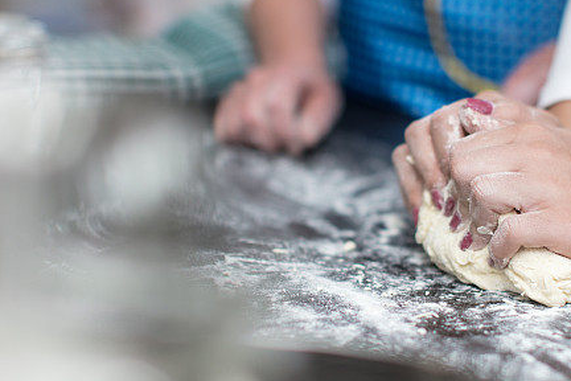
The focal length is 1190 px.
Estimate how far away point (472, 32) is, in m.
1.29
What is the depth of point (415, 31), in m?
1.34
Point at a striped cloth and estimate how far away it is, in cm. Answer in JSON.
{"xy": [156, 60], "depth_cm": 136.0}
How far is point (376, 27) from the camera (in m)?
1.40
